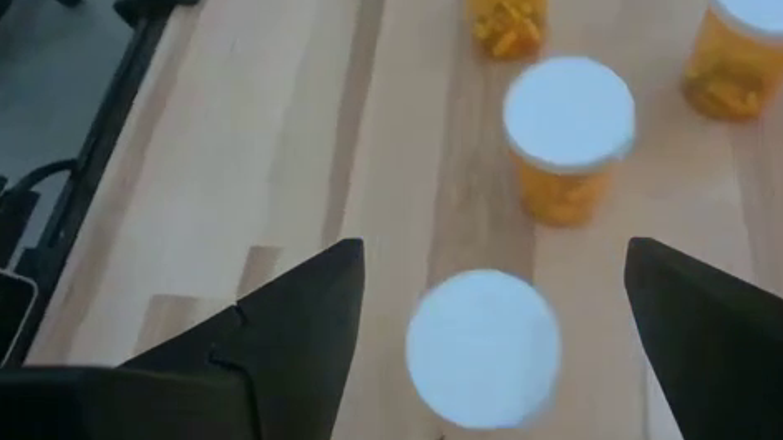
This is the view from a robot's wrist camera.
What move in the plane perpendicular to the gripper's axis makes the tool tip face the pill bottle near (x=777, y=4) head-on, in m? Answer in JSON. Count right and up as positive.
=> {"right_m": 0.110, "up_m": 0.042}
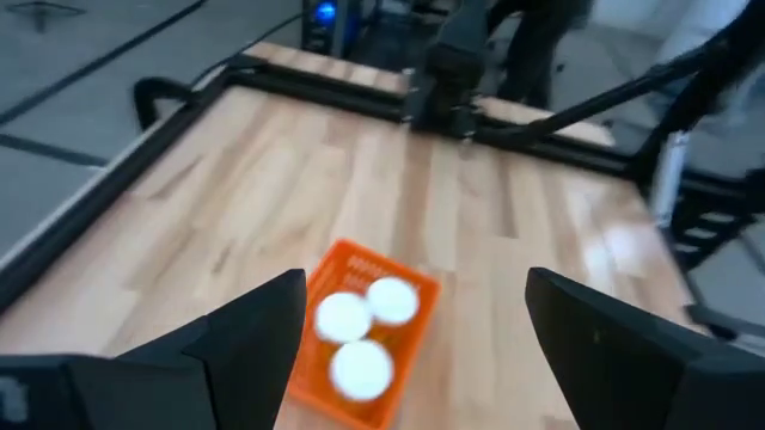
What move in the plane perpendicular to the gripper's axis makes the tool tip face the round cap near (x=343, y=315) head-on, in m? Answer in JSON. Count right and up as positive.
=> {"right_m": -0.045, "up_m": -0.127}
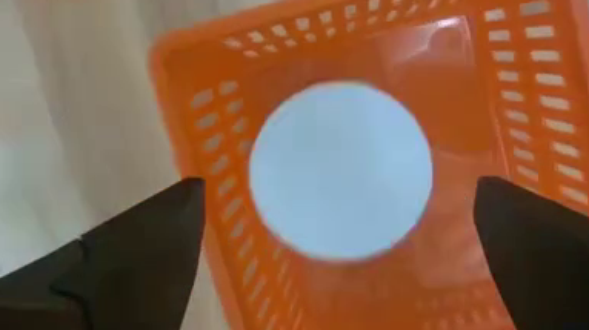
What move in the plane perpendicular to the gripper's axis makes the tool tip face the orange basket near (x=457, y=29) head-on, in m? Answer in JSON. Use signs: + is right and up.
=> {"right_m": 0.048, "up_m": 0.020}
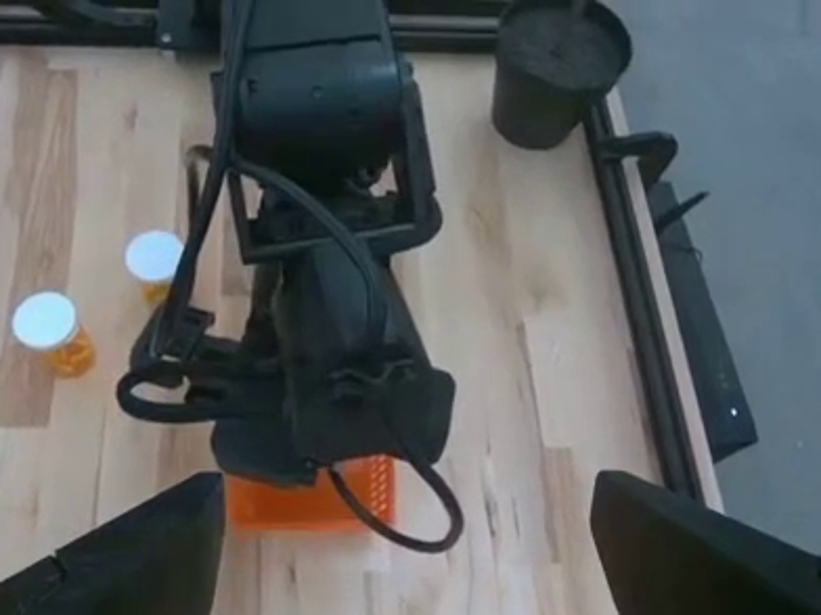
What move in the plane perpendicular to the gripper's axis makes the tool tip face the orange basket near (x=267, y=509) head-on, in m? Answer in JSON. Count right and up as positive.
=> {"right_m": -0.071, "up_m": -0.217}
